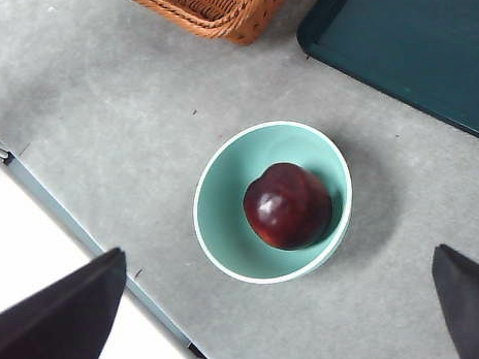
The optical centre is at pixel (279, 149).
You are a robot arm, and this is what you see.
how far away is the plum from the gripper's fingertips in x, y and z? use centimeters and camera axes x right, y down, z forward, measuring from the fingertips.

(0.5, 1.0, 19.7)

